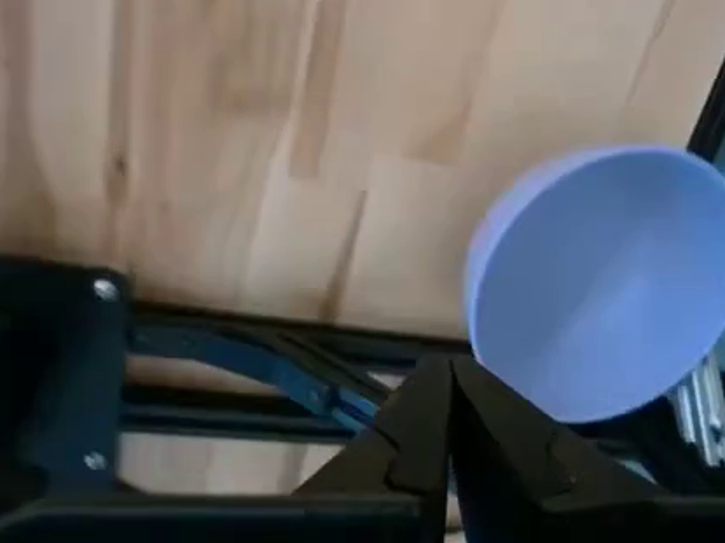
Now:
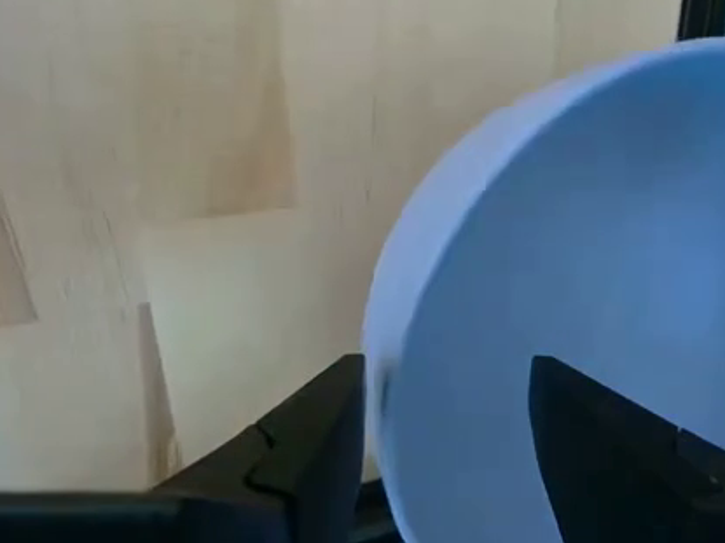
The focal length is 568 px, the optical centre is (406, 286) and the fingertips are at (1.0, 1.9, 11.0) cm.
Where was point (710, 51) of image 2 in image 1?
[670, 155]
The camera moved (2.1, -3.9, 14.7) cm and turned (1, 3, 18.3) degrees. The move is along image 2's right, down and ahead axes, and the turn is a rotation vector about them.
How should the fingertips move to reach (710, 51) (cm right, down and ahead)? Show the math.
Match in image 1: (670, 155)
Lens distortion: small
With the camera's turn undone = (670, 155) rotated by (-1, -3, -18.3) degrees = (583, 98)
Parallax in x = 583 - 710 = -127 px
Pixels from centre = 583 - 406 = 177 px
Depth = (focal length * move right - pixels from centre * move ahead) / parallax = (568 * 2.1 - 177 * 14.7) / (-127) = (1192.8 - 2601.9) / (-127) = -1409.1 / (-127) = 11.1 cm
Right of the camera = (x - centre x) * depth / focal length = (710 - 406) * 11.1 / 568 = 5.9 cm
Down from the camera = (y - centre y) * depth / focal length = (51 - 286) * 11.1 / 568 = -4.6 cm
Offset = (right, down, depth) - fingertips = (5.9, -4.6, 11.1) - (1.0, 1.9, 11.0) = (4.9, -6.5, 0.1) cm
Between the fingers? no
